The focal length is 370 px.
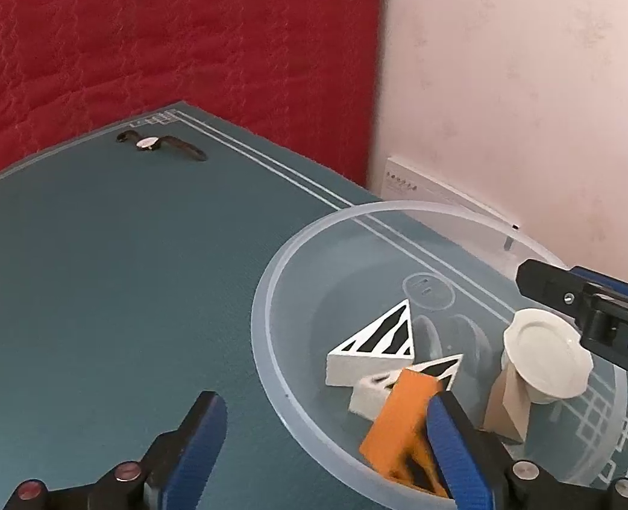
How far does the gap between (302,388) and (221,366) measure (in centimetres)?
5.4

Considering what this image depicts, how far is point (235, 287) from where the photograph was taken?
0.247m

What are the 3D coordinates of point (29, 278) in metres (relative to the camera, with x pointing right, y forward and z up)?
(-0.238, 0.245, -0.011)

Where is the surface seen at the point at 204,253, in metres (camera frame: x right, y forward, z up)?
(-0.083, 0.274, 0.002)

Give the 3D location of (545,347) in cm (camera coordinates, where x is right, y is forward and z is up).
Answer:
(14.1, 19.0, -5.3)

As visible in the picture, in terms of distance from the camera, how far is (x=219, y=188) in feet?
1.163

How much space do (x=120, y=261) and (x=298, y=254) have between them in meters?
0.147

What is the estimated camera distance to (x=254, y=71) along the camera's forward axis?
67.4 centimetres

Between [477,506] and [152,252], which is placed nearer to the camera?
[477,506]

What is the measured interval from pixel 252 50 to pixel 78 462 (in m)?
0.714

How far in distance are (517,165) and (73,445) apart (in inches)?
33.20

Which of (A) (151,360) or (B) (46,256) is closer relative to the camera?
(A) (151,360)

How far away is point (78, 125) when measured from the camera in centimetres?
50.6

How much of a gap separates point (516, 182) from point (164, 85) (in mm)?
728

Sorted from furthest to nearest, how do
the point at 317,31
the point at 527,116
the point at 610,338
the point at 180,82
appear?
the point at 317,31, the point at 527,116, the point at 180,82, the point at 610,338

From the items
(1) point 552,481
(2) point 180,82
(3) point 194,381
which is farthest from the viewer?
(2) point 180,82

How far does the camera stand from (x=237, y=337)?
214 mm

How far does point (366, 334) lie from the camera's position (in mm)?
180

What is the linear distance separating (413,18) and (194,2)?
1.677 feet

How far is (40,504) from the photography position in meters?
0.052

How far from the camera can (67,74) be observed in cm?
45.3

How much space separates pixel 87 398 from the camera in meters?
0.170

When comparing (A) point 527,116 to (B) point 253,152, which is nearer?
(B) point 253,152
